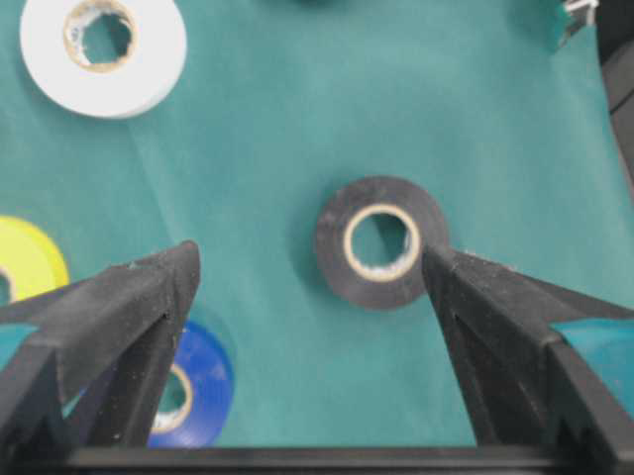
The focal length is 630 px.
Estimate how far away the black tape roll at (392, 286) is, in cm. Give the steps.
Actual size ~ 6.5 cm
Edges: (351, 300), (406, 180)
Size in the image = sqrt((406 - 351)**2 + (300 - 180)**2) = 132 px
Distance from the camera = focal length * actual size / size in the image = 630 * 6.5 / 132 = 31.0 cm
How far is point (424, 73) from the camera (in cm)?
32.4
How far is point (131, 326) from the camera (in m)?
0.12
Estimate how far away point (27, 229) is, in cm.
31.7
